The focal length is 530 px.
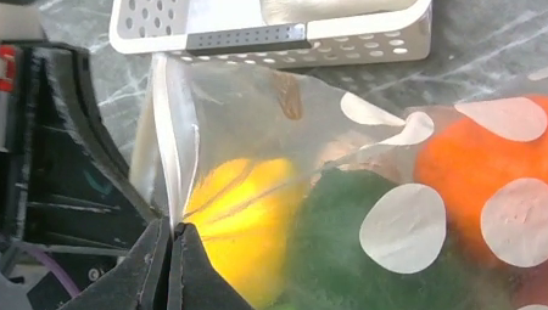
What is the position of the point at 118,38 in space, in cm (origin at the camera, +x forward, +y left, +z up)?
(35.2, 10.7, 8.0)

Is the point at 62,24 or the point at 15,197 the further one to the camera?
the point at 62,24

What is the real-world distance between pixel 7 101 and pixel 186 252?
0.534 feet

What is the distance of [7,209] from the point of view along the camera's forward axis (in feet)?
0.815

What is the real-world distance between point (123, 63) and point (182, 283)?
397mm

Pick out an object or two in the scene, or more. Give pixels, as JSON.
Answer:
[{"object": "zip-top bag", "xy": [398, 230]}]

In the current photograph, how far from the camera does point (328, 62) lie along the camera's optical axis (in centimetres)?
37.9

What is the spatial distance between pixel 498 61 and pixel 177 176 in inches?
10.68

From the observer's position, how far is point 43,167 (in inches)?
9.75

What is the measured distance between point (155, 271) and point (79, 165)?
0.170 metres

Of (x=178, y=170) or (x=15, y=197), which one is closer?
(x=178, y=170)

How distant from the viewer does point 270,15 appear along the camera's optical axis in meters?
0.354

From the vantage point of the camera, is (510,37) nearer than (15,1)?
No

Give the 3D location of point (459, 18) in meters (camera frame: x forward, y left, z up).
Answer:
(0.364, -0.118, 0.088)

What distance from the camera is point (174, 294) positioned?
0.089m

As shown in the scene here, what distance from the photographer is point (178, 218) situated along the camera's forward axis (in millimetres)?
139

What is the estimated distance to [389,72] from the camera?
0.372 metres

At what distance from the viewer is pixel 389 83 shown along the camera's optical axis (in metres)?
0.371
